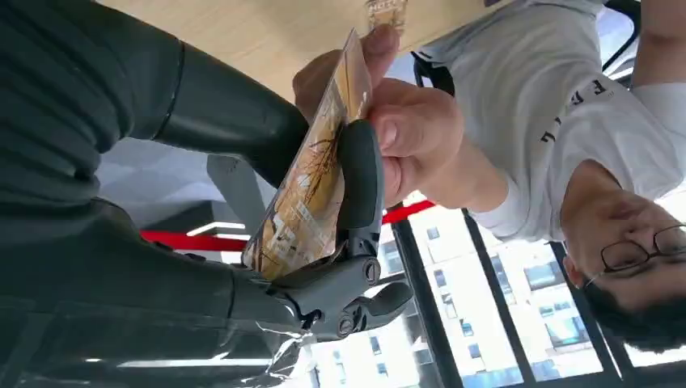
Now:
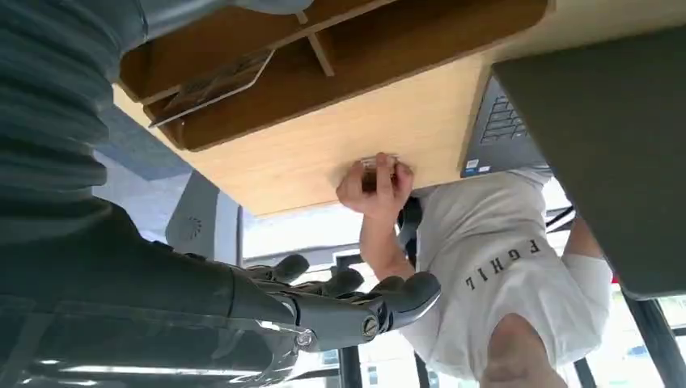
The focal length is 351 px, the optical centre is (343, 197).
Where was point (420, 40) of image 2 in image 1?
out of view
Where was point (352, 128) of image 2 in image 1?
out of view
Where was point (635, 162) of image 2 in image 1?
out of view
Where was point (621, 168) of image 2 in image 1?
out of view
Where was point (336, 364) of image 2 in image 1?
[402, 269]
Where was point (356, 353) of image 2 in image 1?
[418, 256]
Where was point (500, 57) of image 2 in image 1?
out of view
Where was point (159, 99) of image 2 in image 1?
out of view
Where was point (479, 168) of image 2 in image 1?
out of view
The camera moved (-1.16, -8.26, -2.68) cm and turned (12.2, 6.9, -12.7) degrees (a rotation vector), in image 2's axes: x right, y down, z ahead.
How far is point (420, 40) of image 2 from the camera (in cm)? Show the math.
Same point in image 1: out of view, so can't triangulate
Depth by eye ~ 16.7 cm
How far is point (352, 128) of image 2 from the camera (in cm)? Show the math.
Same point in image 1: out of view, so can't triangulate
Depth by eye ~ 43.3 cm
